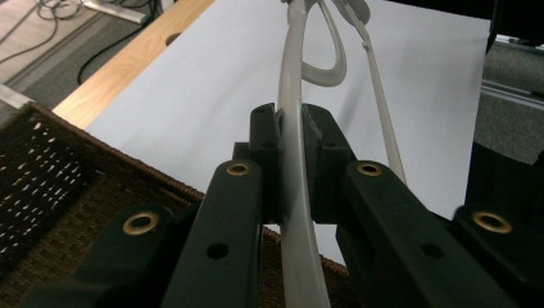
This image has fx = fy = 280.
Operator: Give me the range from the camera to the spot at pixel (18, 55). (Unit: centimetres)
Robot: 149.2
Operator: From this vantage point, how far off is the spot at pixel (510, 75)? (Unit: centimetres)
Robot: 123.3
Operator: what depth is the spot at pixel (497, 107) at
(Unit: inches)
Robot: 45.1
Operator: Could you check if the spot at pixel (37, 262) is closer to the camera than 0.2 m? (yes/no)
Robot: no
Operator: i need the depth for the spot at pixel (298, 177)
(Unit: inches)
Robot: 3.6
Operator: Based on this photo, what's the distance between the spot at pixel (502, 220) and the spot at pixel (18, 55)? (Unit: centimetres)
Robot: 208.3
